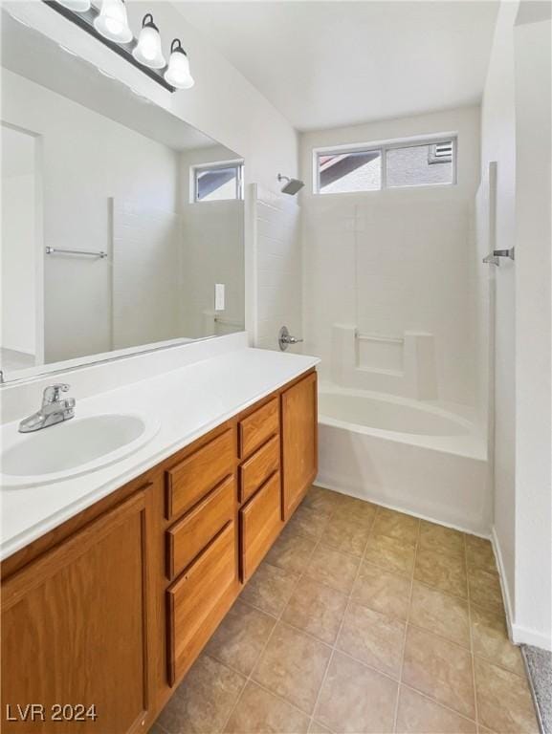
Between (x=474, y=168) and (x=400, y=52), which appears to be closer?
(x=400, y=52)

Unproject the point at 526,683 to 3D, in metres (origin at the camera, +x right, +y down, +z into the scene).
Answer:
(0.80, 1.01, 1.17)

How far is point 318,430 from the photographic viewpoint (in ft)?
7.39

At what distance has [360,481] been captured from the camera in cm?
223

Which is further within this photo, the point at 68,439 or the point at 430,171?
the point at 430,171

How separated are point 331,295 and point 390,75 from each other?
1468mm

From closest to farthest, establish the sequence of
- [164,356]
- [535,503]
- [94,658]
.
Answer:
1. [94,658]
2. [535,503]
3. [164,356]

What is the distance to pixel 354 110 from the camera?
8.50 feet

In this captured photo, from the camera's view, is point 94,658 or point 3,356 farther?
point 3,356

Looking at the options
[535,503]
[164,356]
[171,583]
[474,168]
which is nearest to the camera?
[171,583]

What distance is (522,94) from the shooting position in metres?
1.22

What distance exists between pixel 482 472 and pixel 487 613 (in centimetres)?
66

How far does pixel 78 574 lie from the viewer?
709 millimetres

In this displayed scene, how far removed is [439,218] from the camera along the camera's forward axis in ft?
8.79

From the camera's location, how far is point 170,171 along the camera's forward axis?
169 cm

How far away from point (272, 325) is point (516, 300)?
1595mm

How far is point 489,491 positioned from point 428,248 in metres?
1.75

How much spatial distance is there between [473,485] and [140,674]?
1.72 m

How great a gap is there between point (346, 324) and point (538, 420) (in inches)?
74.7

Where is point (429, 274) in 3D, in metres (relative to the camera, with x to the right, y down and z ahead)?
(1.14, -0.69, 2.74)

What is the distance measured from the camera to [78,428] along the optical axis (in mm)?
1065

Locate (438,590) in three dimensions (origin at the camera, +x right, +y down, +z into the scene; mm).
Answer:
(689, 946, 1552)

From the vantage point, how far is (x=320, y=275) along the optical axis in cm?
310
